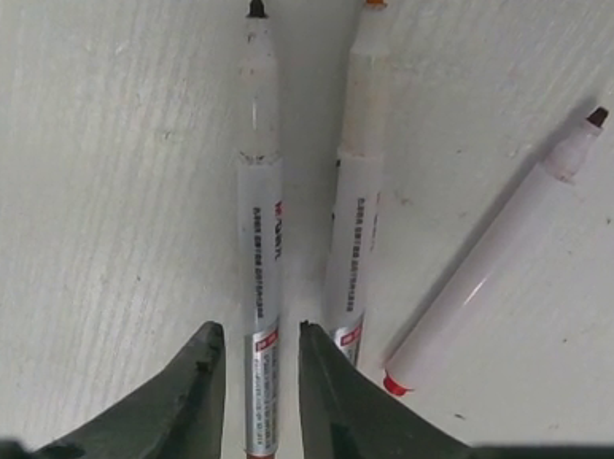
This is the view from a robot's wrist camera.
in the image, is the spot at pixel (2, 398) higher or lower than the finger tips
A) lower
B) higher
A
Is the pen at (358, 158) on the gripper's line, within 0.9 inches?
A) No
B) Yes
A
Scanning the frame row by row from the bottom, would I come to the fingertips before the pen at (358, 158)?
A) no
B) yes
B
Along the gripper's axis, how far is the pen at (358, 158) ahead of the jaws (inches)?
0.7 inches.
